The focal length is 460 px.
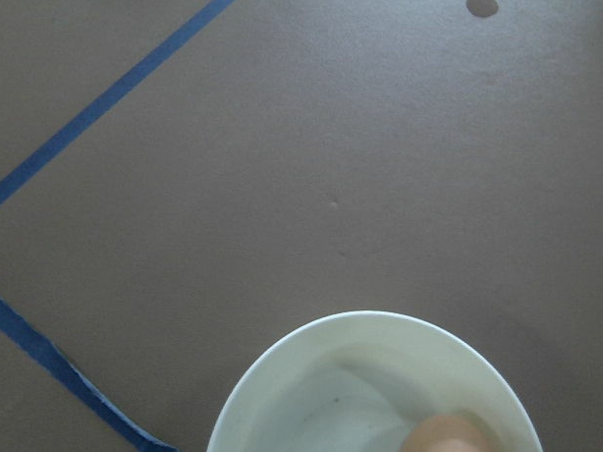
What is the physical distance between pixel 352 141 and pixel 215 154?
7.6 centimetres

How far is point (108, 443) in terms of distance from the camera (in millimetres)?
192

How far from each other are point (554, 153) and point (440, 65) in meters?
0.086

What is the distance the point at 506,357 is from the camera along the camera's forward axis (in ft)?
0.720

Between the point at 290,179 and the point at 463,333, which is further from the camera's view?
the point at 290,179

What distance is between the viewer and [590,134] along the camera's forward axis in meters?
0.273

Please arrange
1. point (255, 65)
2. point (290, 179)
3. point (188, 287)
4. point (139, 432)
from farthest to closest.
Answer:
point (255, 65)
point (290, 179)
point (188, 287)
point (139, 432)

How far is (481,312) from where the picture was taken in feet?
0.744

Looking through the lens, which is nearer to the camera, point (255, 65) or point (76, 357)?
point (76, 357)

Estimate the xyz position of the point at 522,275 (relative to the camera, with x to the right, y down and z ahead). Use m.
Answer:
(0.115, 0.026, 0.236)

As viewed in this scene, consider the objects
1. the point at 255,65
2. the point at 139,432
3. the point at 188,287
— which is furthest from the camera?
the point at 255,65

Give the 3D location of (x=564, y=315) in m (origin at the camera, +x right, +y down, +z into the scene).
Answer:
(0.133, 0.046, 0.229)

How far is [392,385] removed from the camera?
0.206 metres

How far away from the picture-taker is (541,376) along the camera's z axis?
21.7 centimetres

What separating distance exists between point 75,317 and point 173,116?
0.117 m

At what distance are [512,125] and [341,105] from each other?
0.102 m

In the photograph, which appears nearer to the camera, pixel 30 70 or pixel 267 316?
pixel 267 316

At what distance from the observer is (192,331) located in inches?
8.35

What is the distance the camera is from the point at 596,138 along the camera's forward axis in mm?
272

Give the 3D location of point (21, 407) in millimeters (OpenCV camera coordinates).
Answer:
(-120, 78, 195)

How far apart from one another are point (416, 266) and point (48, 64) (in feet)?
0.764

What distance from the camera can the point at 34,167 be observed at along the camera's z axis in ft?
0.774

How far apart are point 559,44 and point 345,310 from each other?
23.0 centimetres
